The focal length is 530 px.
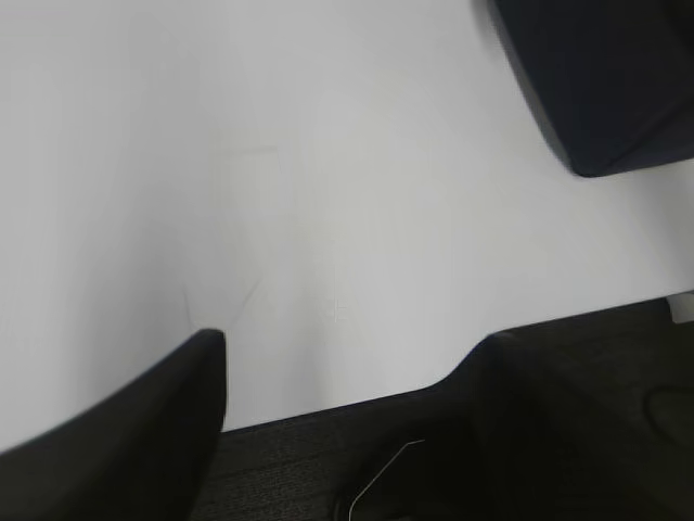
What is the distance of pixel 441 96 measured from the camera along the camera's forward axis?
40.6 cm

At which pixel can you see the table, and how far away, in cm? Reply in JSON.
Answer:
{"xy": [325, 218], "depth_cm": 37.2}

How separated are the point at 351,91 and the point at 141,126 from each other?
0.510 ft

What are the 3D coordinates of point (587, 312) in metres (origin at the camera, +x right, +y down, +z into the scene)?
(0.161, 0.046, 0.361)

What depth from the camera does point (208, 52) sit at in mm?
408

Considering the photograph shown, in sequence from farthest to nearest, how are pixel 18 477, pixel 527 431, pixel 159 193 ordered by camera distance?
1. pixel 159 193
2. pixel 527 431
3. pixel 18 477

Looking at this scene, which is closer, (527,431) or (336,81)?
(527,431)

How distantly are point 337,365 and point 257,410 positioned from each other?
57 millimetres

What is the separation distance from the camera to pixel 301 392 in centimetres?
33.6

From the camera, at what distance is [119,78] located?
1.303 ft

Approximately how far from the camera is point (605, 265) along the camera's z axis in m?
0.370

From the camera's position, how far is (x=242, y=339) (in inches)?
13.54

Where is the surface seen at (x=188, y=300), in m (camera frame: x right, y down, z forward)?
(-0.104, 0.037, 0.350)

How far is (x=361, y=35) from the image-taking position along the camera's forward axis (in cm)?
41.9

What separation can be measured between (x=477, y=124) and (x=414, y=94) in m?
0.052

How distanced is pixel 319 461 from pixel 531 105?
73.0 centimetres

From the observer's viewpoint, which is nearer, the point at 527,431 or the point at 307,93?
the point at 527,431

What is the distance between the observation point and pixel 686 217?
15.08 inches
